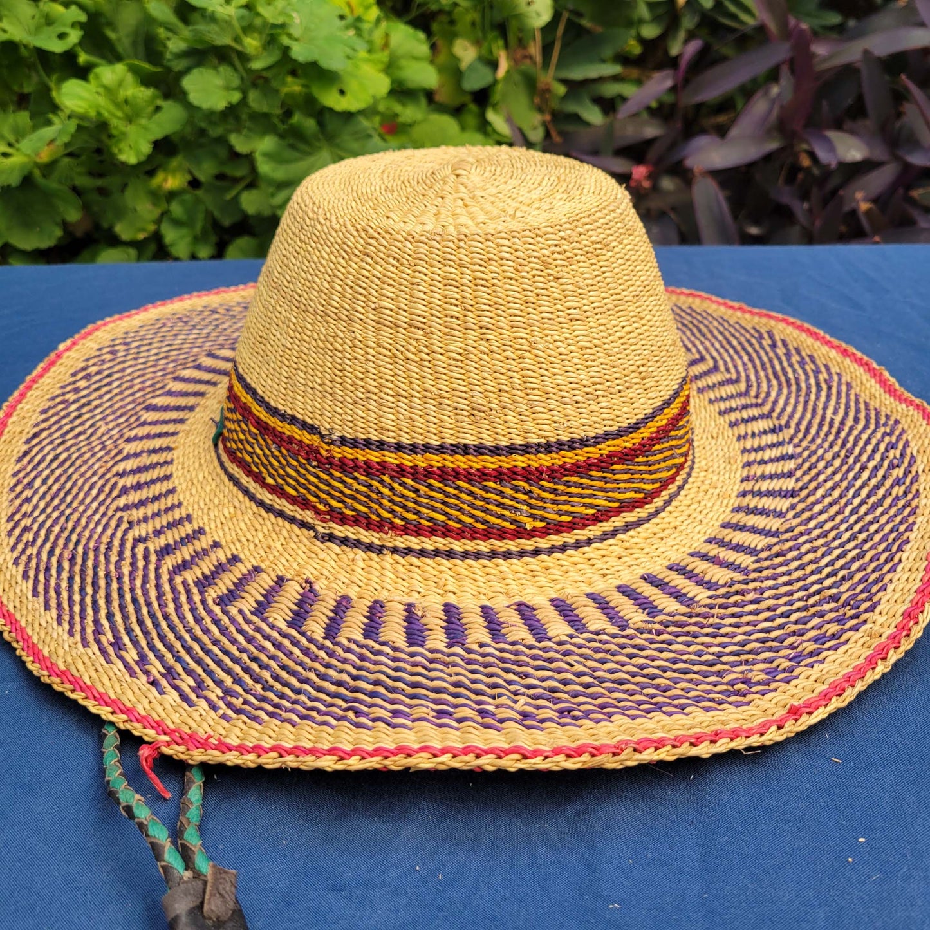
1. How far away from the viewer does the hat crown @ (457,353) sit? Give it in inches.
22.4 inches.
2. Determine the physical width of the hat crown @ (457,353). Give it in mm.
178 millimetres.
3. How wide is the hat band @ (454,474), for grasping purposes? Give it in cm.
3.8 centimetres.
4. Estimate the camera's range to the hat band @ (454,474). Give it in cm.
57.9 centimetres.
